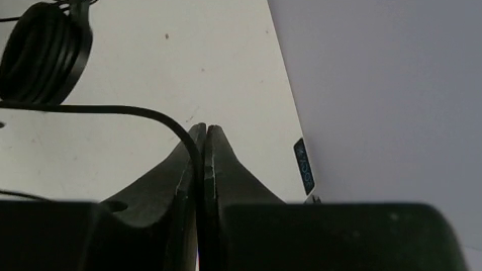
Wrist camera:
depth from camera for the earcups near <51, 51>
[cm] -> About 22.3 cm
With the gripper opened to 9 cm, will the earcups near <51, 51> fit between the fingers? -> Yes
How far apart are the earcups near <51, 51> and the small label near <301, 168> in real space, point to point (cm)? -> About 57.6 cm
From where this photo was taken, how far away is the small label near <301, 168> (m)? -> About 0.719 m
